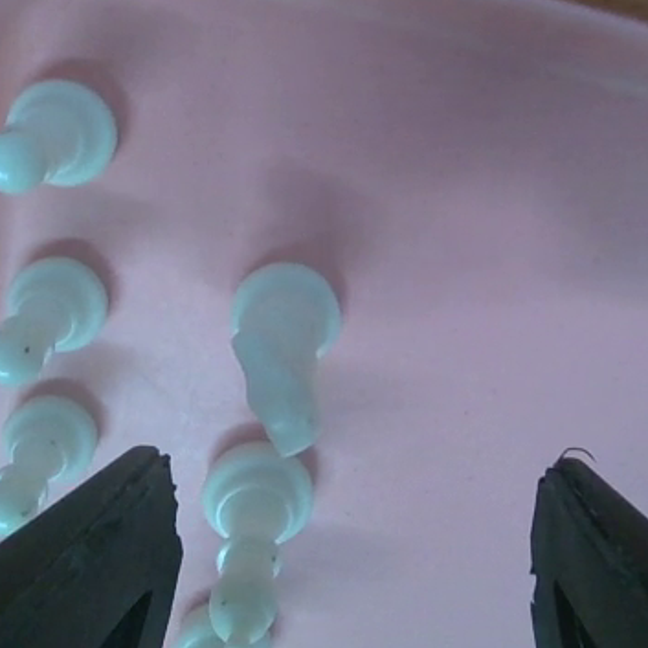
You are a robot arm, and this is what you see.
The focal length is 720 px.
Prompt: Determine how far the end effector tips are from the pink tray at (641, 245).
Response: The pink tray at (641, 245) is located 60 millimetres from the end effector's fingertips.

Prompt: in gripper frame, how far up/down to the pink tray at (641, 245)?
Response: The up/down move of the end effector in its own frame that lines it up with the pink tray at (641, 245) is 20 millimetres up.

